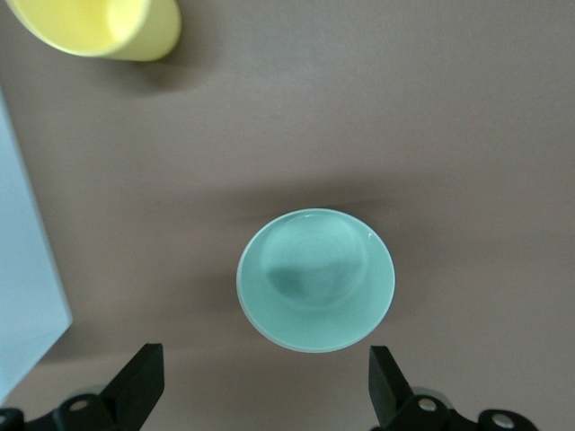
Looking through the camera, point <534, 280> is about 0.324 metres away.
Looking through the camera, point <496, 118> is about 0.281 metres away.
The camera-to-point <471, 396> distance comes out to 0.366 metres.
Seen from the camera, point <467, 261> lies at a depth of 0.319 metres.
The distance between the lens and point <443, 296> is 0.330 metres.
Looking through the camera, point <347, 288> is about 0.327 metres away.
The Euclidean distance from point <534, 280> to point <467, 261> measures 0.068 metres.
